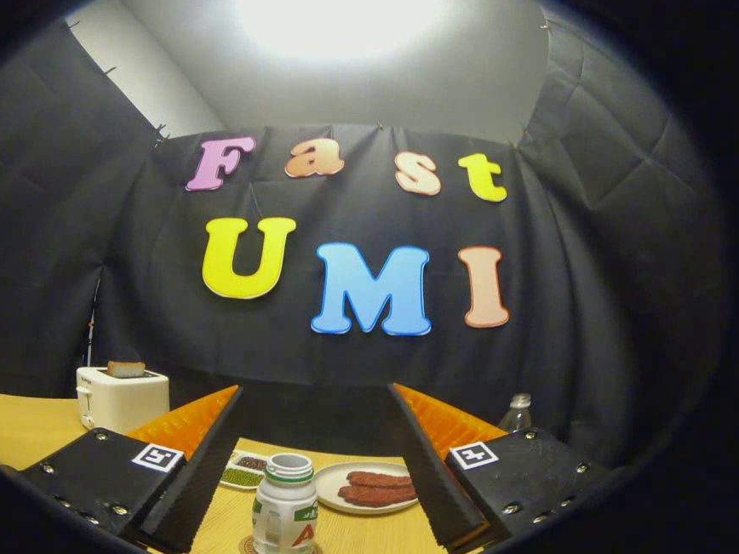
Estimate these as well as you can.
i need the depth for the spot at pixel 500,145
around 43.7 inches
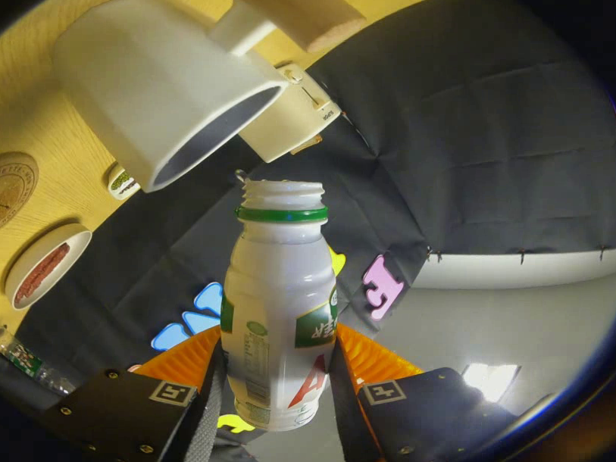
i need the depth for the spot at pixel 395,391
around 2.6 inches
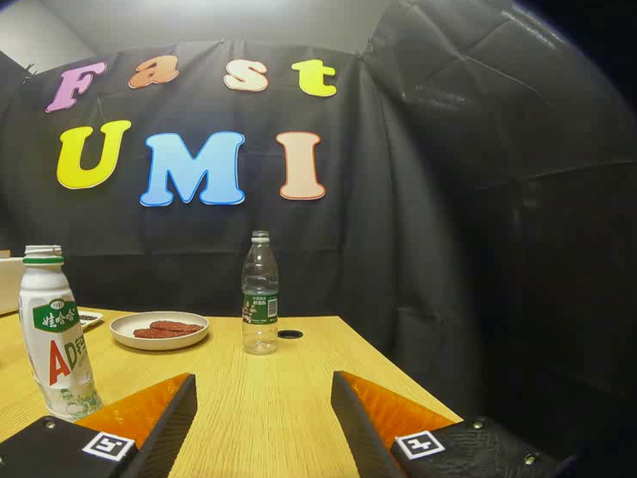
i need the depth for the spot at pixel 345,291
around 37.9 inches
